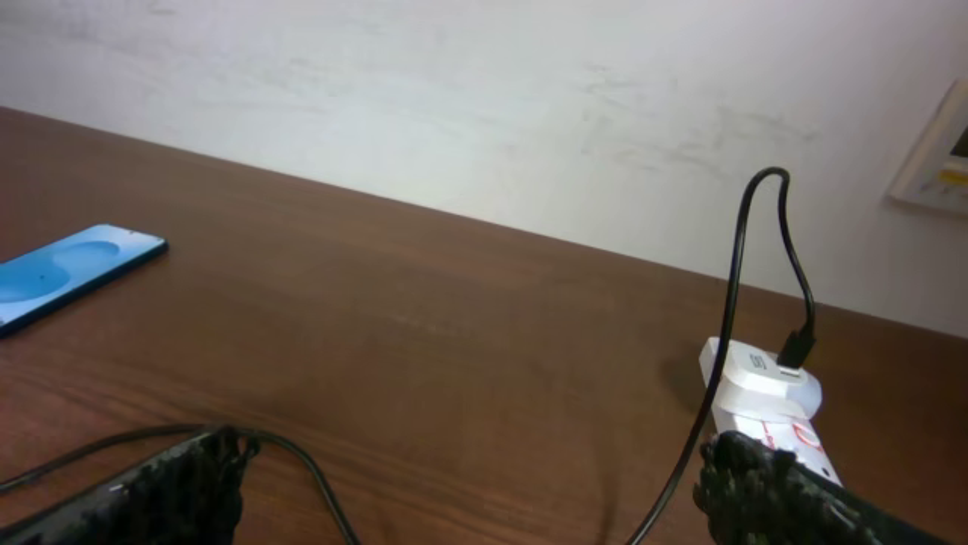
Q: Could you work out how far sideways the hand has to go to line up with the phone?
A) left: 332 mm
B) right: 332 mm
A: A) left: 332 mm
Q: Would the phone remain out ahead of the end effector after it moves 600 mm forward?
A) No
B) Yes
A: A) No
